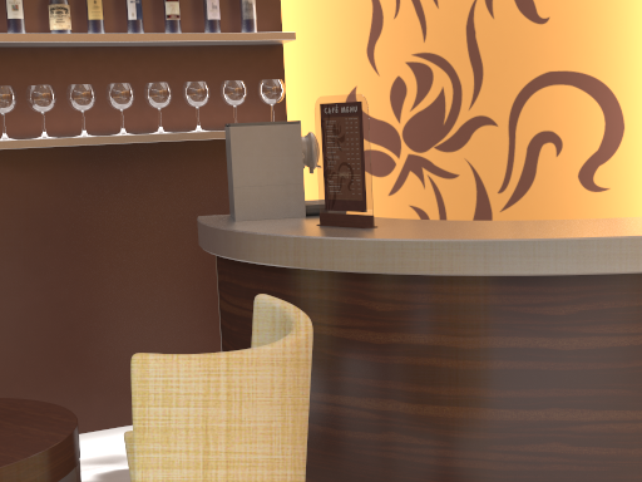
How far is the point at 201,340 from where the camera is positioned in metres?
5.23

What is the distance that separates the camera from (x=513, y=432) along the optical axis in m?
3.07

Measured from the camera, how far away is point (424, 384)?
3.16 meters

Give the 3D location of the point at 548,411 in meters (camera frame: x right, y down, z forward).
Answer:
(0.63, 0.47, 3.03)

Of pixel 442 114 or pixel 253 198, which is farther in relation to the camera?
pixel 442 114

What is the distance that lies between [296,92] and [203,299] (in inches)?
55.1

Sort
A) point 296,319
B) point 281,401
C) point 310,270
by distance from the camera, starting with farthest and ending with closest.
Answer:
point 310,270 > point 296,319 > point 281,401

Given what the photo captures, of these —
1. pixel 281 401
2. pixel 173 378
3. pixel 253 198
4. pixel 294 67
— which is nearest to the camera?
pixel 173 378

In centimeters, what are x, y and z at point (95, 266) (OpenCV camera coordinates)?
(-99, 11, 503)

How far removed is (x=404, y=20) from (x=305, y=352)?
392cm

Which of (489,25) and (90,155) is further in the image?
(489,25)

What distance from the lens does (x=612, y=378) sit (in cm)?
298

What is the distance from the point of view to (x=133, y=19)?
4849mm

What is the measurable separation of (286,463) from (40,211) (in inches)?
112

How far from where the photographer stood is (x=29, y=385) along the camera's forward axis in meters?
4.94

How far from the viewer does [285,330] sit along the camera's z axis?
262 cm

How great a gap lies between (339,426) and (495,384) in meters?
0.55

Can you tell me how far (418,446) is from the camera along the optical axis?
10.5ft

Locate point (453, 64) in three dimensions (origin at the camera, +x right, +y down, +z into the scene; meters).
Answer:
(0.73, -0.97, 6.07)

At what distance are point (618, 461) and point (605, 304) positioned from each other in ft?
1.44

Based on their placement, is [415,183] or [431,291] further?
[415,183]

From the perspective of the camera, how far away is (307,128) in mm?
6043

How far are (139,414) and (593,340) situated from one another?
138cm
